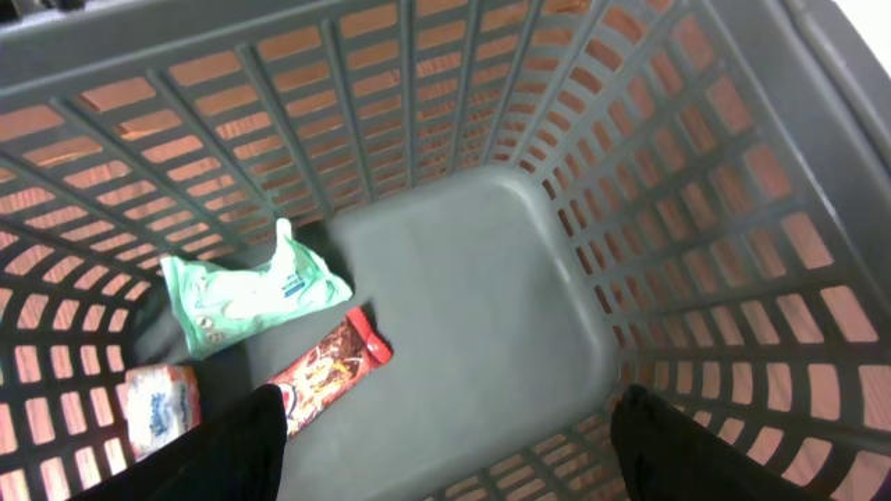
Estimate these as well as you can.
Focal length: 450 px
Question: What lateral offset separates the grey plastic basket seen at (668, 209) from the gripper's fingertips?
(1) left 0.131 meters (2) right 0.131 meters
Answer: 2

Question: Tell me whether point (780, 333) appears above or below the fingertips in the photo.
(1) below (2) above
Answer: 2

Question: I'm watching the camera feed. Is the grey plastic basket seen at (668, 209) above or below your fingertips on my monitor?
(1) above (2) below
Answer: 1

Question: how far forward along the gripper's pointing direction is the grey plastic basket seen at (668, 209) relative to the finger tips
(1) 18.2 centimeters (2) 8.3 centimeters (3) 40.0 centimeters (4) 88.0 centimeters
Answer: 1

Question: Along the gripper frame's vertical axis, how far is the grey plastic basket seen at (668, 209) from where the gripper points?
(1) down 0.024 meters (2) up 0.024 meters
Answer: 1

